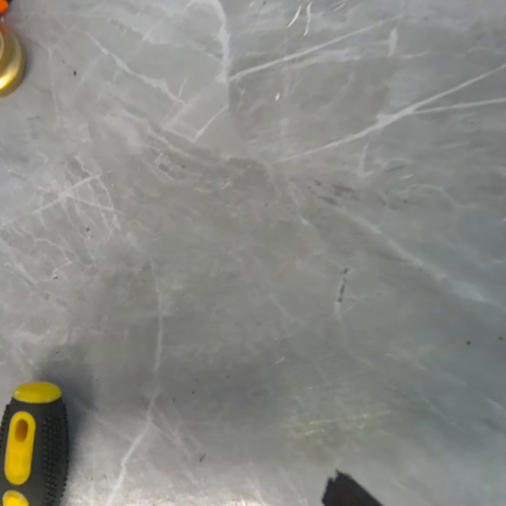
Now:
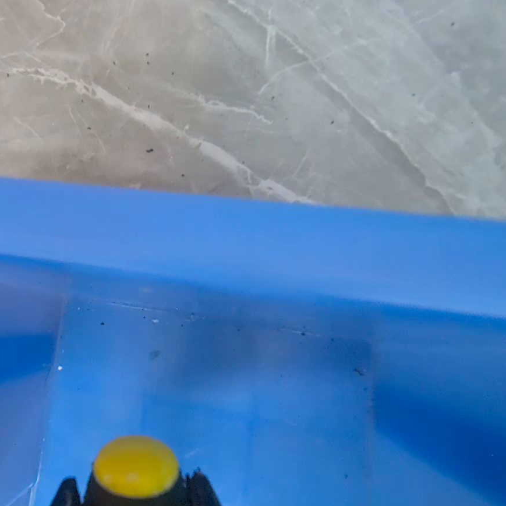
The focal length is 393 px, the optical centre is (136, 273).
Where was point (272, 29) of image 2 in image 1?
out of view
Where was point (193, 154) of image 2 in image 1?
out of view
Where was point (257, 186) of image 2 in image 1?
out of view
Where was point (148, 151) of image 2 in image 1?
out of view
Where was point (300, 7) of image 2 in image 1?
out of view
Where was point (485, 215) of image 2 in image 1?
out of view
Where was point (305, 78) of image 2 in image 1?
out of view
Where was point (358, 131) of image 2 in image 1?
out of view
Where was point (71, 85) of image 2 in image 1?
out of view
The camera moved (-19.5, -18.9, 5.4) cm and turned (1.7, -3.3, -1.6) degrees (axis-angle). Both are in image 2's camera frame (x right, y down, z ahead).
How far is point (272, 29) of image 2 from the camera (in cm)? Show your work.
Match in image 1: out of view, so can't triangulate
Estimated depth ≈ 17.1 cm
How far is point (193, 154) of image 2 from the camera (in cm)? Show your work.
Match in image 1: out of view, so can't triangulate
Estimated depth ≈ 17.1 cm
